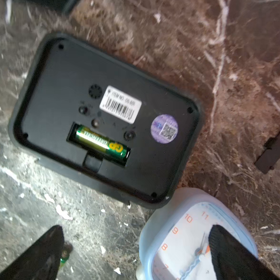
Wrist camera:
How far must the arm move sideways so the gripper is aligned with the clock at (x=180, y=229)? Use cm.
right 4.0 cm

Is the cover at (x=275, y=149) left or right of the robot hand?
right

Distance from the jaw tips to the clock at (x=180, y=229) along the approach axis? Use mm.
33 mm

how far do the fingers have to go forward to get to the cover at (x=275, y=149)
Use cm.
9.4 cm

